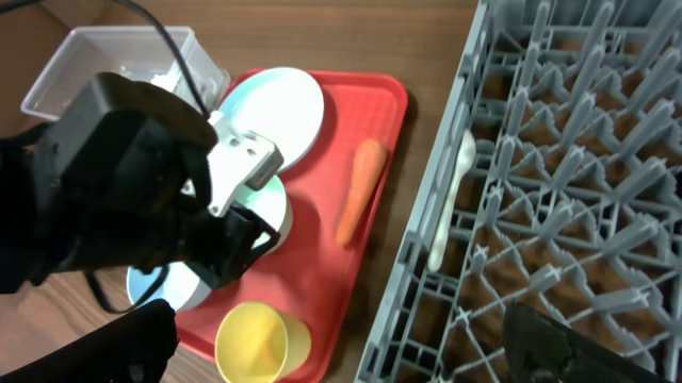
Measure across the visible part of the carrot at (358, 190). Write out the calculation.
Real size ≈ 12.8 cm
Edges: (341, 244), (376, 140)
Size in pixels = √((376 - 341)² + (244 - 140)²) = 110 px
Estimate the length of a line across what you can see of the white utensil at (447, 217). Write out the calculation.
Real size ≈ 14.9 cm
Edges: (433, 270), (471, 135)
Size in pixels = √((471 - 433)² + (270 - 135)²) = 140 px
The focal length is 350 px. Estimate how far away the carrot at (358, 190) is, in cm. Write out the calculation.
Depth = focal length × real size / size in pixels = 350 × 12.8 / 110 = 40.7 cm
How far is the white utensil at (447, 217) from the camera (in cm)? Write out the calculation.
Depth = focal length × real size / size in pixels = 350 × 14.9 / 140 = 37.2 cm
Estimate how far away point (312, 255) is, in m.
0.415
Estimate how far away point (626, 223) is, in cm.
32.1
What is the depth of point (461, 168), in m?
0.365
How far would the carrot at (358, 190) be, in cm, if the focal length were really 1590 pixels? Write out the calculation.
Depth = focal length × real size / size in pixels = 1590 × 12.8 / 110 = 185.0 cm
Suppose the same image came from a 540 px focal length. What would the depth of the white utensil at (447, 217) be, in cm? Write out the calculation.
Depth = focal length × real size / size in pixels = 540 × 14.9 / 140 = 57.5 cm
